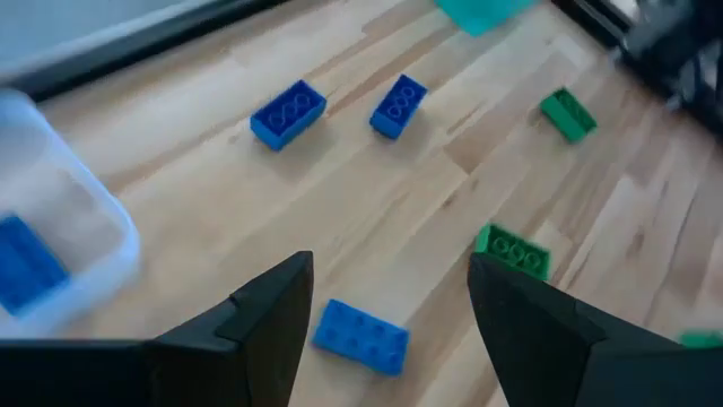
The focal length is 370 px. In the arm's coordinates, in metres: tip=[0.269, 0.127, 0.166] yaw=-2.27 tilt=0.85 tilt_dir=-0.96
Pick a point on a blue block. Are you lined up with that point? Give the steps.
Blue block: pixel (353, 334)
Spot straight below the gripper: (310, 341)
Error right in the picture ≈ 0.027 m
Error up in the picture ≈ 0.004 m
Picture right, in the arm's axes = (cos(yaw), sin(yaw)) = (cos(-2.27), sin(-2.27)) = (-0.644, -0.765)
Picture up, in the arm's axes = (-sin(yaw), cos(yaw)) = (0.765, -0.644)
Move = error right × picture right + error up × picture up = 0.027 × (-0.644, -0.765) + 0.004 × (0.765, -0.644) = (-0.014, -0.023) m
Target = tip + move = (0.269, 0.127) + (-0.014, -0.023) = (0.255, 0.104) m
Length of the move = √((-0.014)² + (-0.023)²) = 0.027 m
Lined up (within 0.02 m)? 0.027 ≥ 0.02, so no
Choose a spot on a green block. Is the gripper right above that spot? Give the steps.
Green block: pixel (523, 256)
Spot straight below the gripper: (310, 341)
Error right in the picture ≈ 0.182 m
Error up in the picture ≈ 0.074 m
Picture right, in the arm's axes = (cos(yaw), sin(yaw)) = (cos(-2.27), sin(-2.27)) = (-0.644, -0.765)
Picture up, in the arm's axes = (-sin(yaw), cos(yaw)) = (0.765, -0.644)
Move = error right × picture right + error up × picture up = 0.182 × (-0.644, -0.765) + 0.074 × (0.765, -0.644) = (-0.061, -0.187) m
Target = tip + move = (0.269, 0.127) + (-0.061, -0.187) = (0.208, -0.060) m
Length of the move = √((-0.061)² + (-0.187)²) = 0.197 m
Lined up (within 0.02 m)? 0.197 ≥ 0.02, so no
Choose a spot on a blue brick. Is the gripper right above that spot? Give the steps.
Blue brick: pixel (392, 114)
Spot straight below the gripper: (310, 341)
Error right in the picture ≈ 0.062 m
Error up in the picture ≈ 0.203 m
Picture right, in the arm's axes = (cos(yaw), sin(yaw)) = (cos(-2.27), sin(-2.27)) = (-0.644, -0.765)
Picture up, in the arm's axes = (-sin(yaw), cos(yaw)) = (0.765, -0.644)
Move = error right × picture right + error up × picture up = 0.062 × (-0.644, -0.765) + 0.203 × (0.765, -0.644) = (0.115, -0.178) m
Target = tip + move = (0.269, 0.127) + (0.115, -0.178) = (0.384, -0.051) m
Length of the move = √(0.115² + (-0.178)²) = 0.212 m
Lined up (within 0.02 m)? 0.212 ≥ 0.02, so no
